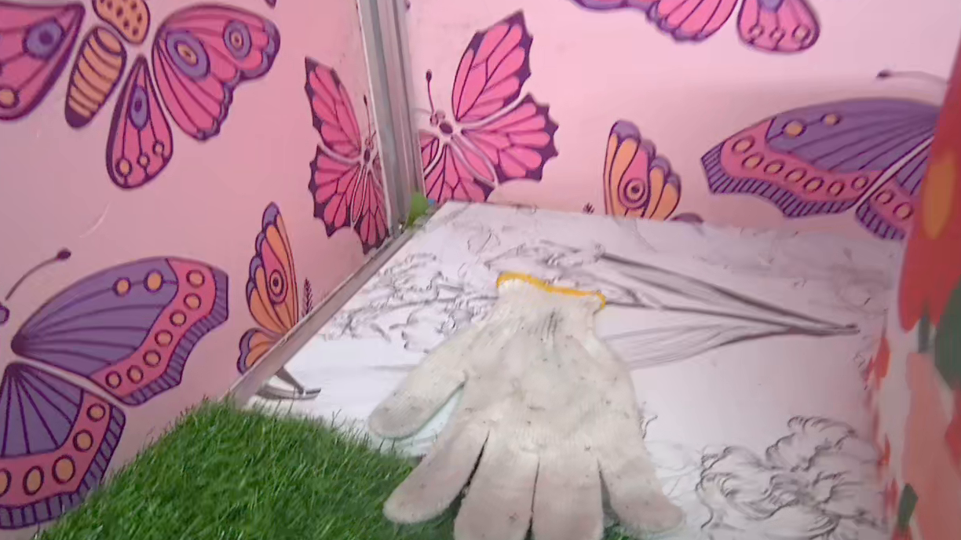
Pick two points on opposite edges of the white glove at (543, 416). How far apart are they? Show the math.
True size ≈ 12.4 cm
Edge pixels: (421, 460), (632, 385)
Apparent size = √((632 - 421)² + (460 - 385)²) = 224 px
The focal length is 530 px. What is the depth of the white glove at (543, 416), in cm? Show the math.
Distance = focal length × true size / apparent size = 530 × 12.4 / 224 = 29.3 cm
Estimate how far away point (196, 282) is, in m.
0.367
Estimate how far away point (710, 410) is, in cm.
28.5
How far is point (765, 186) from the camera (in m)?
0.459
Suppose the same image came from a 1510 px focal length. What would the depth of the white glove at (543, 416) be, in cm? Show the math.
Distance = focal length × true size / apparent size = 1510 × 12.4 / 224 = 83.6 cm
